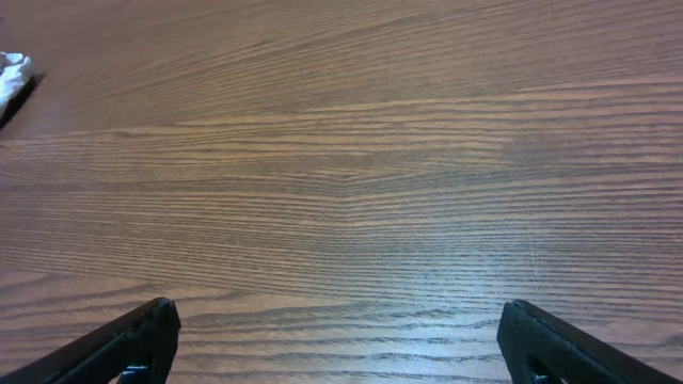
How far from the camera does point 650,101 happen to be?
0.22 meters

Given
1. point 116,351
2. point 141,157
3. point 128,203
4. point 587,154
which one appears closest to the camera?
point 116,351

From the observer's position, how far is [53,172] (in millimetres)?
366

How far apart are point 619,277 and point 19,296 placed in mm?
417

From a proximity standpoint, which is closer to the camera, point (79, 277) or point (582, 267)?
point (582, 267)

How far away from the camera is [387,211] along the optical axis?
229 millimetres

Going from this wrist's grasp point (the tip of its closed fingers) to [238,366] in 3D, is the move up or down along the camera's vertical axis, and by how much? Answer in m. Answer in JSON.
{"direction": "down", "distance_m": 0.067}

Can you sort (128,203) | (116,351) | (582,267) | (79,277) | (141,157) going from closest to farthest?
(116,351)
(582,267)
(79,277)
(128,203)
(141,157)

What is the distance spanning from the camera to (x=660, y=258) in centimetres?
17.1

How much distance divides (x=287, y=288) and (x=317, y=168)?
0.09 meters

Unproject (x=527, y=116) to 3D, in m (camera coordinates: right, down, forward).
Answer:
(0.132, -0.051, 0.239)

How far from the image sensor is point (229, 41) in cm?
42.0

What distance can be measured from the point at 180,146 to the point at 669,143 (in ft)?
1.21

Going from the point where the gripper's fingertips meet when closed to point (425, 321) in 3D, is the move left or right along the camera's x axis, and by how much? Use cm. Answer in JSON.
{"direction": "right", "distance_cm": 4.7}

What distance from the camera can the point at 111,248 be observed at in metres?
0.28

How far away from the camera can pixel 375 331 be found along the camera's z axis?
0.19 meters

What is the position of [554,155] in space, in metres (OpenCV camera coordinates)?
(0.137, -0.022, 0.218)

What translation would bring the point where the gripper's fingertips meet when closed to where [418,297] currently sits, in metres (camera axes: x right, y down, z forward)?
(0.045, 0.025, 0.099)

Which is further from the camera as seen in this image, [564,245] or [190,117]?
[190,117]

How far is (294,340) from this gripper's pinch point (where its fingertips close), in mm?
120

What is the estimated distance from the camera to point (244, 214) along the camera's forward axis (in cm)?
26.2

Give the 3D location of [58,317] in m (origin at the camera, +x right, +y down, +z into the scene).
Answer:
(-0.210, 0.095, 0.257)

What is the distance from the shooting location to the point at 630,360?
2.40 inches

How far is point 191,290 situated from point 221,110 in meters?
0.18

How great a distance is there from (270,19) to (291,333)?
36.9 centimetres

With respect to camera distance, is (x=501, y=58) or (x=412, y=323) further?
(x=501, y=58)

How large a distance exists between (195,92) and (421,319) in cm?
32.7
